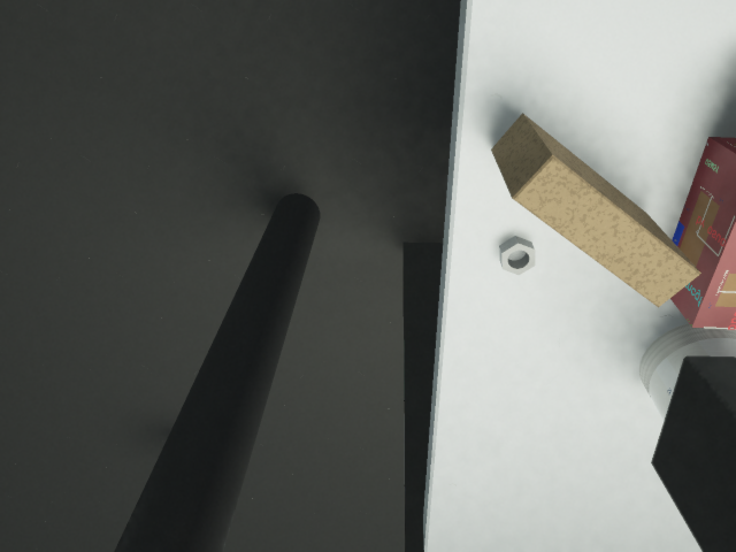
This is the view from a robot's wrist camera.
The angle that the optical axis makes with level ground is 59 degrees.
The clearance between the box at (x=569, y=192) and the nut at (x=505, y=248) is 2 centimetres.
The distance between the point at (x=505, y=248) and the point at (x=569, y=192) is 7 centimetres.
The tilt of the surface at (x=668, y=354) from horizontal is 89 degrees.
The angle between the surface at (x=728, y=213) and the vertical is 0 degrees.
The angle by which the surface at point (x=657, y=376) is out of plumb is 0 degrees.
